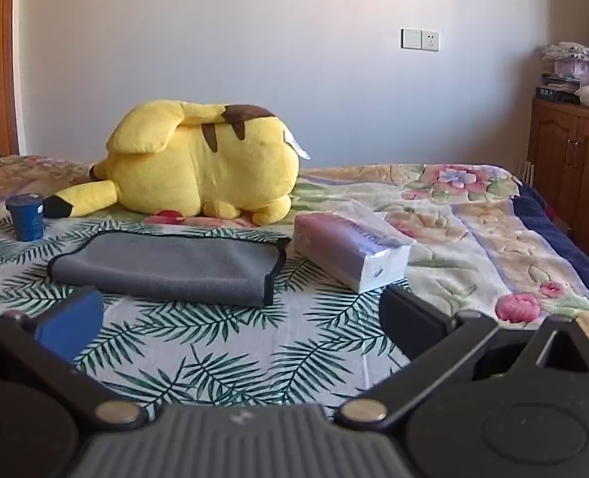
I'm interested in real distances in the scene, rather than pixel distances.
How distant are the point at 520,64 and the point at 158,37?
1.66 m

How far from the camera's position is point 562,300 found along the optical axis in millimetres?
534

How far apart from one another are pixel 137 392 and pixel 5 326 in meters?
0.29

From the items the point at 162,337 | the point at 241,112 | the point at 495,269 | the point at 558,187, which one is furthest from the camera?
the point at 558,187

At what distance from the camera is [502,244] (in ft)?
2.37

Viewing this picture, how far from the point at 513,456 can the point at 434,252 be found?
26.29 inches

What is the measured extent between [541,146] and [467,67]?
0.49m

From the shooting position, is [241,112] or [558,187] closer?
[241,112]

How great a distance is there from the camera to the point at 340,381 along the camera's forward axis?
37.6 centimetres

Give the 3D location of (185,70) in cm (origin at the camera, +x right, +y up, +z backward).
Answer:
(-46.6, 73.2, -168.0)

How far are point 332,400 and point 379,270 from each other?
8.61 inches

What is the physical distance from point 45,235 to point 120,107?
1349 millimetres

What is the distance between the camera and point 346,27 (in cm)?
159.5

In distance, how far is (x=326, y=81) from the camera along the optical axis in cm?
168.7

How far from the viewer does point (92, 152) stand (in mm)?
1840

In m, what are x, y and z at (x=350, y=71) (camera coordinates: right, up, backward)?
(0.250, 0.701, -1.667)

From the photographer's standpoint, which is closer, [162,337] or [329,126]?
[162,337]

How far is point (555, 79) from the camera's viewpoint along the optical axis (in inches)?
58.42

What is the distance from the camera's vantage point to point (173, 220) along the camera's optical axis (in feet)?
2.47

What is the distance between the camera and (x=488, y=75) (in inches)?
64.24

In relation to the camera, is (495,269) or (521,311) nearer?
(521,311)

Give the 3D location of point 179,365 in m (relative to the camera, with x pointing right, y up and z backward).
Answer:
(-0.107, -0.123, -0.379)

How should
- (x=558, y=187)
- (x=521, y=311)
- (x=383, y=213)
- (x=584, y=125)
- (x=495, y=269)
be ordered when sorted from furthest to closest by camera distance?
1. (x=558, y=187)
2. (x=584, y=125)
3. (x=383, y=213)
4. (x=495, y=269)
5. (x=521, y=311)
